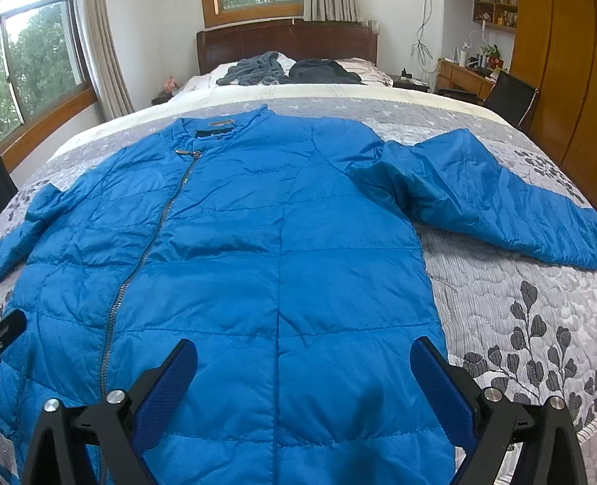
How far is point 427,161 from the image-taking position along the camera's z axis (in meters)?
0.235

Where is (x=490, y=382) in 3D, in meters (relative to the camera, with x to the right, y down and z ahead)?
(0.132, 0.093, 0.127)

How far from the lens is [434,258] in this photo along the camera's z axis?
20.2 centimetres

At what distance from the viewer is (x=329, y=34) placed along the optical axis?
6.457ft

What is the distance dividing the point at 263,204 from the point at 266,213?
0.049 ft

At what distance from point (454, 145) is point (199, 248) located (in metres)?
0.293

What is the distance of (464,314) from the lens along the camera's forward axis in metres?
0.165

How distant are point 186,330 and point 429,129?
45.8cm

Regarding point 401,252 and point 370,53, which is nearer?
point 401,252

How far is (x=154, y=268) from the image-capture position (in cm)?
18.6

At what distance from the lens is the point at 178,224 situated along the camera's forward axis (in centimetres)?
22.2

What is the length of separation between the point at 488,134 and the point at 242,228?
51.8cm

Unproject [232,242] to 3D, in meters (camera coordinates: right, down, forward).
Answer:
(-0.051, 0.000, 0.199)

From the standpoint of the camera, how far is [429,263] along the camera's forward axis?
0.199 m

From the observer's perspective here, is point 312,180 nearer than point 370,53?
Yes

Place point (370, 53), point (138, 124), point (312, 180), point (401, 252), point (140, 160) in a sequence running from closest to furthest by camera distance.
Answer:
point (401, 252) < point (312, 180) < point (140, 160) < point (138, 124) < point (370, 53)

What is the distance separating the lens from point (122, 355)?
13.5cm

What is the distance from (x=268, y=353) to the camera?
0.140 metres

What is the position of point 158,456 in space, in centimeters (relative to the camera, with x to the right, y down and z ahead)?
(-7.9, 11.4, 9.3)

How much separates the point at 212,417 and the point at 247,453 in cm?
2.7

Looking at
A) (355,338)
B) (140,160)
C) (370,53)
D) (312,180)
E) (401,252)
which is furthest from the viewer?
(370,53)

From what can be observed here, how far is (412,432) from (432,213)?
18.1 centimetres

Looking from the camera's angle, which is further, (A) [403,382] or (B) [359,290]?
(B) [359,290]
